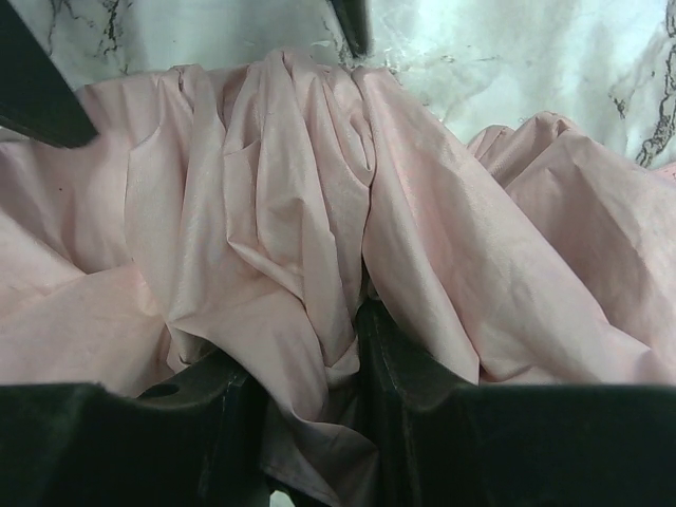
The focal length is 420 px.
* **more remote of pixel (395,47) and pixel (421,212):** pixel (395,47)
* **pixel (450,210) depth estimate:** 9.8 centimetres
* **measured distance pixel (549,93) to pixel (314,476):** 15.0 centimetres
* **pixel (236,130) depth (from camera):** 10.7 centimetres
